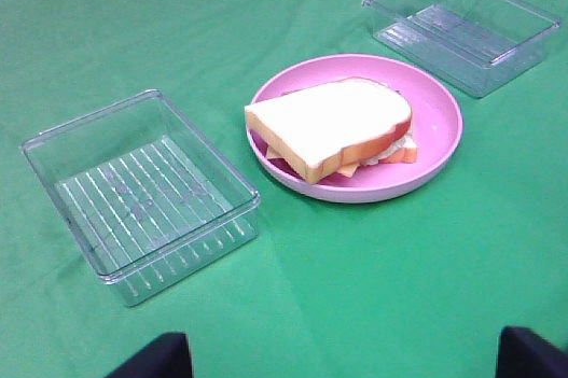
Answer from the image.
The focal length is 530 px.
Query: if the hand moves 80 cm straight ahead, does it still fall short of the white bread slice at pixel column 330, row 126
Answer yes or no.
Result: no
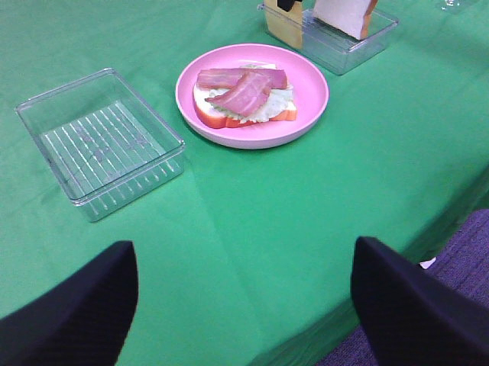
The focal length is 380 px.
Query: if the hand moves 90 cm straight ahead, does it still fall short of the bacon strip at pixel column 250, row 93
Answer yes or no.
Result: no
